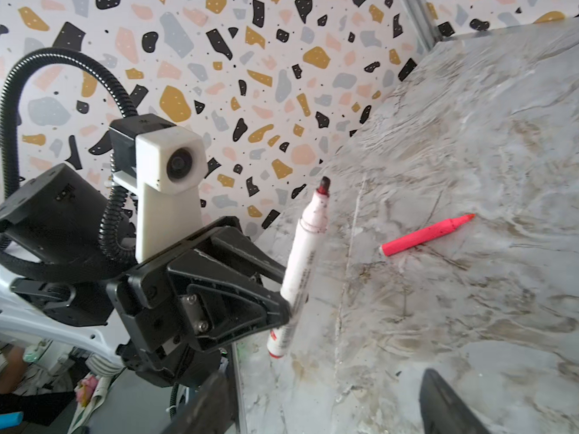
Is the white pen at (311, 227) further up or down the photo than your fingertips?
up
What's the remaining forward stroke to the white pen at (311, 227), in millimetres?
62 millimetres
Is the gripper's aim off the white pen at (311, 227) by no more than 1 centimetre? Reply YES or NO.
NO
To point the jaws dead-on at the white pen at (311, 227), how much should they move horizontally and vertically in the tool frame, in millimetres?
left by 4 millimetres and up by 21 millimetres
